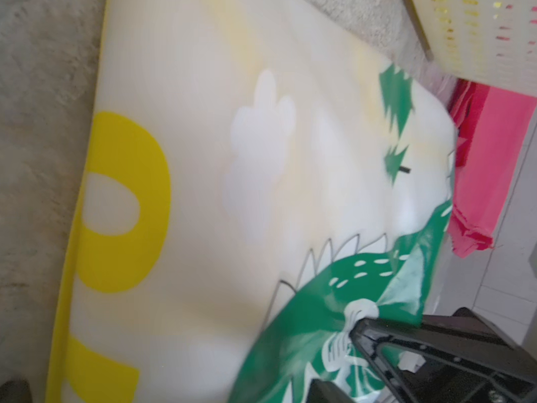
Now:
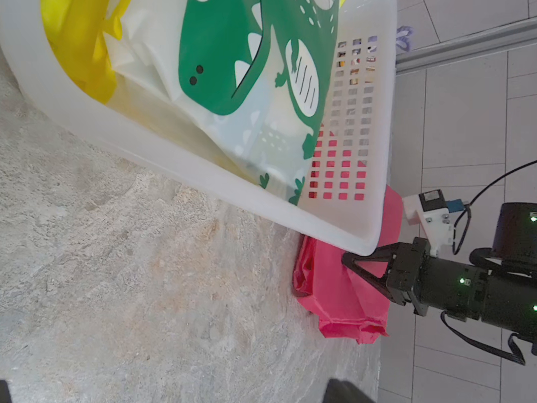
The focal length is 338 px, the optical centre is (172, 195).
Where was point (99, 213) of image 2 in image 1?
out of view
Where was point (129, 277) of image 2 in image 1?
hidden
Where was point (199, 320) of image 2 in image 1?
hidden
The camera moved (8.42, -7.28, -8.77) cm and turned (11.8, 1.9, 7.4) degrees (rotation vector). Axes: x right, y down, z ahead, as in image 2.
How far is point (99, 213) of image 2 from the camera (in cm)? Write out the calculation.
In image 1: out of view, so can't triangulate
Estimated depth ≈ 23.2 cm
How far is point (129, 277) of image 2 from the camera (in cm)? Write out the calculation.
In image 1: hidden, so can't triangulate
Estimated depth ≈ 24.8 cm
